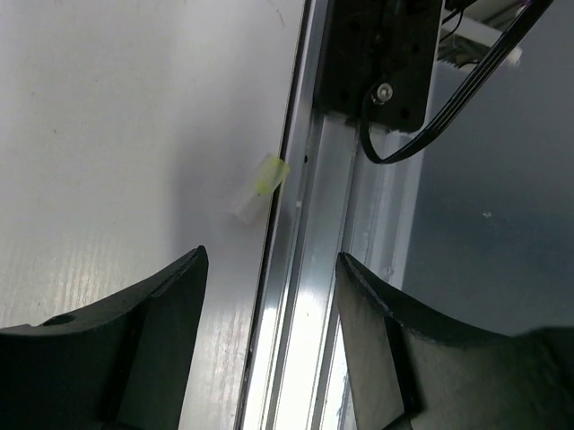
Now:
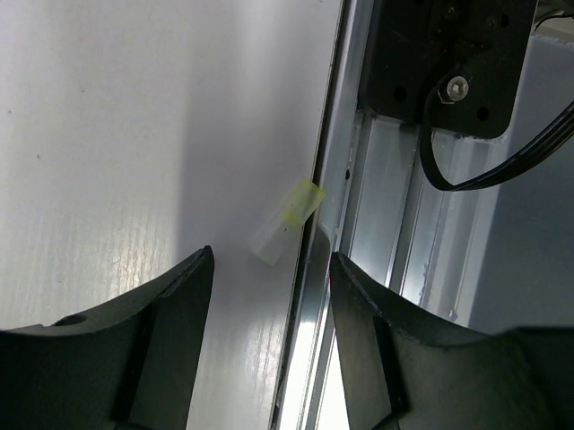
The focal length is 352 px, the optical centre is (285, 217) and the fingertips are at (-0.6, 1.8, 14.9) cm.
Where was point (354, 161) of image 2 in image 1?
[311, 149]
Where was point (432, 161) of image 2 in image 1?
[370, 146]
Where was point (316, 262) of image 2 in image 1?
[282, 228]
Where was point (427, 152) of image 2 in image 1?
[366, 138]
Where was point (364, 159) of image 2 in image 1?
[318, 147]
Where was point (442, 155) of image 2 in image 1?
[377, 145]
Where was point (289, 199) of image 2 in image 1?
[261, 172]
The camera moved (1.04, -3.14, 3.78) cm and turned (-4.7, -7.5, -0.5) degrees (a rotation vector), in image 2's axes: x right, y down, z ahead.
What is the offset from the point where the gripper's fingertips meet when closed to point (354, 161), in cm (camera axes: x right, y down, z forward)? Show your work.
Same point in image 1: (311, 149)
Lens distortion: small
With the camera's turn undone = (311, 149) rotated by (4.7, 7.5, 0.5) degrees = (360, 117)
Shift in y = 117 - 161 = -44 px
Pixels from centre = 117 - 217 = -100 px
Depth = (focal length * move down - pixels from centre * move ahead) / shift = (352 * (-3.14) - (-100) * 3.78) / (-44) = (-1105.28 - (-378)) / (-44) = -727.28 / (-44) = 16.5 cm
Right of the camera = (x - centre x) * depth / focal length = (354 - 285) * 16.5 / 352 = 3.2 cm
Down from the camera = (y - centre y) * depth / focal length = (161 - 217) * 16.5 / 352 = -2.6 cm
From the fingertips = (right, down, depth) - fingertips = (3.2, -2.6, 16.5) - (-0.6, 1.8, 14.9) = (3.8, -4.4, 1.6) cm
Between the fingers? no
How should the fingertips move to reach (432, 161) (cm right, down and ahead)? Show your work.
Same point in image 1: (370, 146)
Lens distortion: small
With the camera's turn undone = (370, 146) rotated by (4.7, 7.5, 0.5) degrees = (424, 113)
Shift in y = 113 - 161 = -48 px
Pixels from centre = 113 - 217 = -104 px
Depth = (focal length * move down - pixels from centre * move ahead) / shift = (352 * (-3.14) - (-104) * 3.78) / (-48) = (-1105.28 - (-393.12)) / (-48) = -712.16 / (-48) = 14.8 cm
Right of the camera = (x - centre x) * depth / focal length = (432 - 285) * 14.8 / 352 = 6.2 cm
Down from the camera = (y - centre y) * depth / focal length = (161 - 217) * 14.8 / 352 = -2.4 cm
From the fingertips = (right, down, depth) - fingertips = (6.2, -2.4, 14.8) - (-0.6, 1.8, 14.9) = (6.8, -4.2, -0.1) cm
Between the fingers? no
